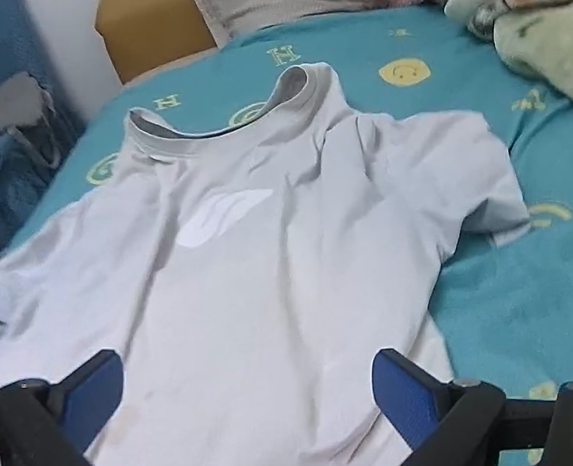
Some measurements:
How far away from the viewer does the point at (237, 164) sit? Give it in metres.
0.497 m

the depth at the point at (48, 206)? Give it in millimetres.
642 mm

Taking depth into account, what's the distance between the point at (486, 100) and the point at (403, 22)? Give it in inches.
12.5 in

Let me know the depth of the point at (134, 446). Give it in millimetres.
284 mm

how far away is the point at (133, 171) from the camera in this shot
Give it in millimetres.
558 mm

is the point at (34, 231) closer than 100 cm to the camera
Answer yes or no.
yes

